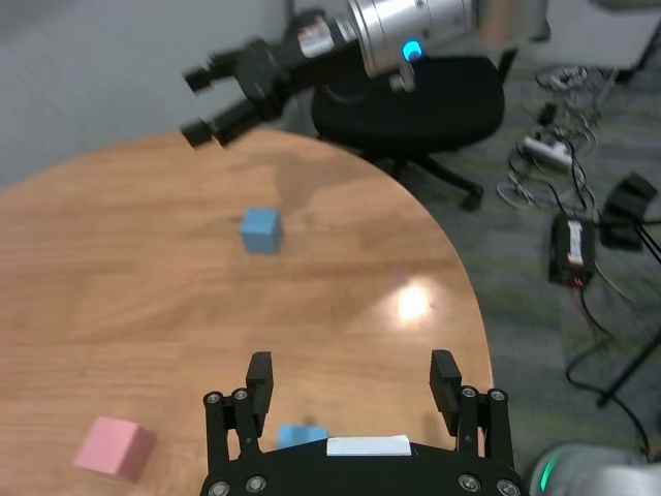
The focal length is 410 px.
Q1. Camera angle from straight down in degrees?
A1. Approximately 41 degrees.

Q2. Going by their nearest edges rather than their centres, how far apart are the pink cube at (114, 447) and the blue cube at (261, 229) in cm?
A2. Approximately 16.8 centimeters.

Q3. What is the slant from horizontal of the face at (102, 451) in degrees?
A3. Approximately 0 degrees.

